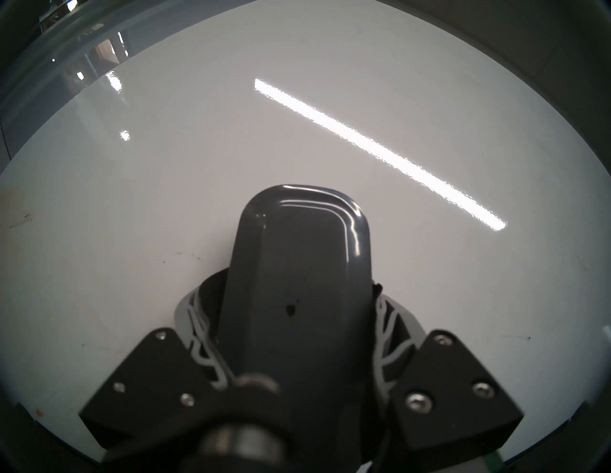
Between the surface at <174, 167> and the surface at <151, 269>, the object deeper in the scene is the surface at <174, 167>.
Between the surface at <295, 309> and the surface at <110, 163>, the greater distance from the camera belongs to the surface at <110, 163>.
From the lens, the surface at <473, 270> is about 5 inches away.
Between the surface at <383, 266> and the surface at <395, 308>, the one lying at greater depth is the surface at <383, 266>.
